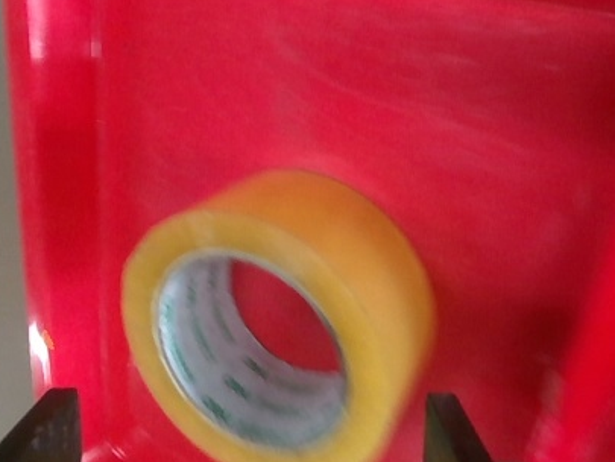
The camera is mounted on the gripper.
The real-world distance between the tape seen at column 281, row 330 and the point at column 257, row 69 is approximately 116 mm.
The camera is separated from the tape seen at column 281, row 330 by 267 mm.
Seen from the camera, of the point at column 524, row 242 and the point at column 264, row 351 the further one is the point at column 264, row 351.
The depth of the point at column 176, row 411 is 242 mm.
The distance from the camera to the point at column 372, row 174 comes out to 218 mm.
Measured in 3D, the distance from the point at column 227, row 108 to the point at column 275, row 174 is 33 mm.
Looking through the camera, the point at column 275, row 174 is about 235 mm away.
